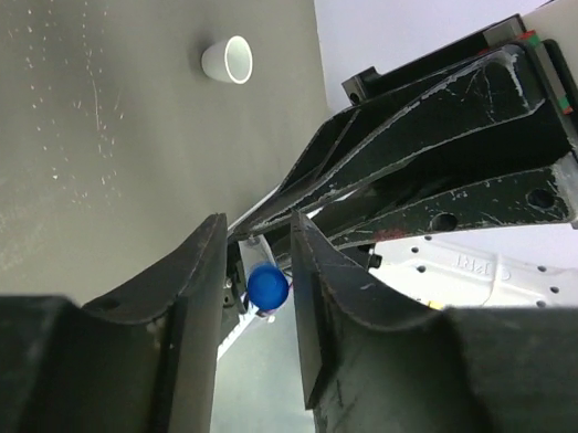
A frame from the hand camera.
the white round cup at 228,60–the blue cap at 266,288 distance (mm): 333
width of the white round cup in scene (mm): 50
distant one of the blue cap, the white round cup: white round cup
the blue cap width estimate (mm): 13
